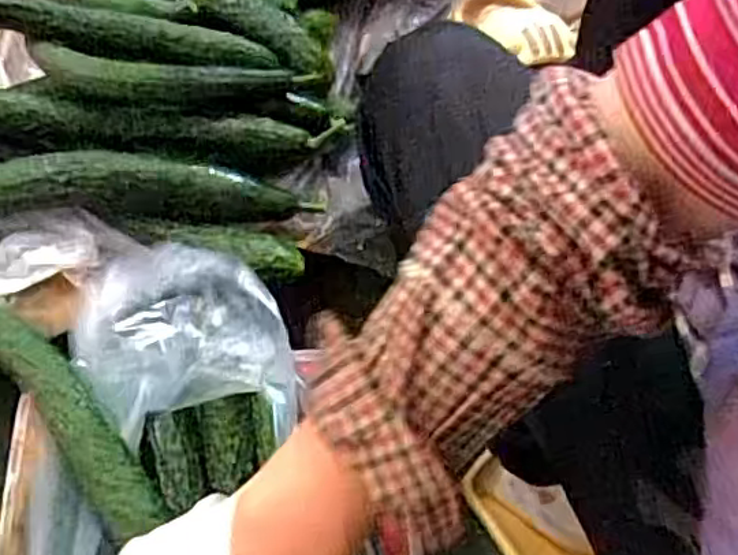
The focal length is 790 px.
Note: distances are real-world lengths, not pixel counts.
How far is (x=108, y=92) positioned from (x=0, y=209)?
141 millimetres

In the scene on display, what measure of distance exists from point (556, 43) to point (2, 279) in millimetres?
537

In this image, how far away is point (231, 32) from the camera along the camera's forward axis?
717 mm

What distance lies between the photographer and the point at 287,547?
1.036ft

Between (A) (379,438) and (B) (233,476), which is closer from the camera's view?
(A) (379,438)

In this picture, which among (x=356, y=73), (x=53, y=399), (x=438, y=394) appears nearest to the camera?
(x=438, y=394)

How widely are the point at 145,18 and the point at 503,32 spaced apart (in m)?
0.330

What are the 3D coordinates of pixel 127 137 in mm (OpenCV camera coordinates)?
(-219, -127, 703)

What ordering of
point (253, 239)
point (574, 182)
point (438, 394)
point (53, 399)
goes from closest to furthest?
1. point (574, 182)
2. point (438, 394)
3. point (53, 399)
4. point (253, 239)

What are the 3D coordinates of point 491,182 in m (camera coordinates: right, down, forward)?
(0.045, -0.035, 0.290)

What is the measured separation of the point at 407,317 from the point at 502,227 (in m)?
0.050

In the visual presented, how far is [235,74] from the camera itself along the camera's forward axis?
674 mm

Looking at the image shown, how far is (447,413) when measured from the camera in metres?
0.303

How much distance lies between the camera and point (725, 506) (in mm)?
316

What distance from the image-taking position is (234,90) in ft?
2.235

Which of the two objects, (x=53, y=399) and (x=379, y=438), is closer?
(x=379, y=438)

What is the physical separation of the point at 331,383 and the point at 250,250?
34.6cm

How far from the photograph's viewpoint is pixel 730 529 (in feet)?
1.018

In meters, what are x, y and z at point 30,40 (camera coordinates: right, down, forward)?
(-0.305, -0.214, 0.693)

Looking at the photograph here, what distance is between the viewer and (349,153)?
711mm

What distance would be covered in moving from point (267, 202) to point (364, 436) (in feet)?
1.325

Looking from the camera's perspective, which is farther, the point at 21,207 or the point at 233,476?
the point at 21,207

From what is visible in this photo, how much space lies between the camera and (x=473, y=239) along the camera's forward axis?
29.3 centimetres
